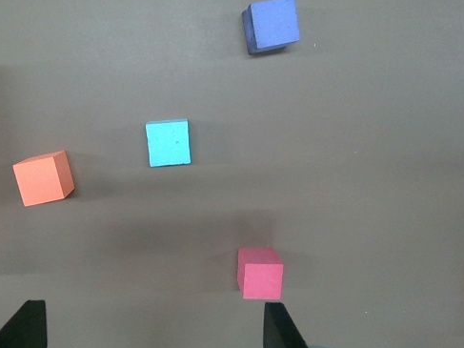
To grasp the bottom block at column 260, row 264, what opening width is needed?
6.9 centimeters

